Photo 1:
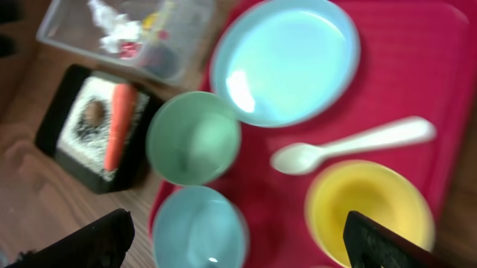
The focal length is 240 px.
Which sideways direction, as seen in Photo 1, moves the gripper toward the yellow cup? right
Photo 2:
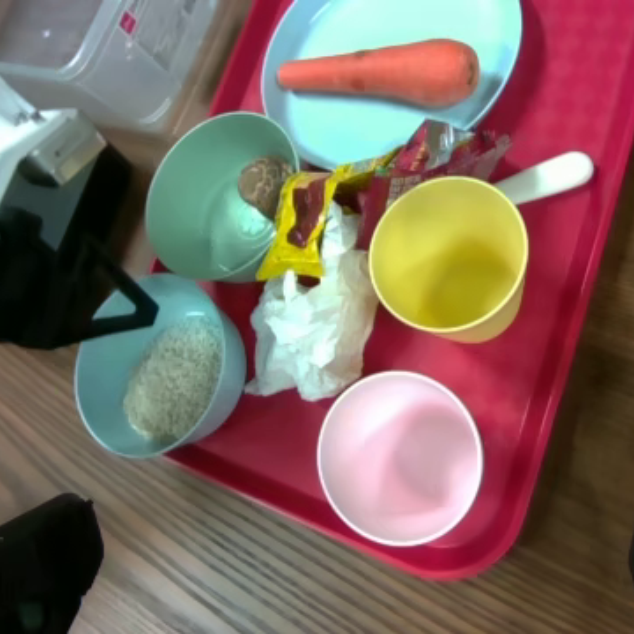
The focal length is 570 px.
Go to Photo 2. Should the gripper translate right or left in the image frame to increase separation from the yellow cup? left
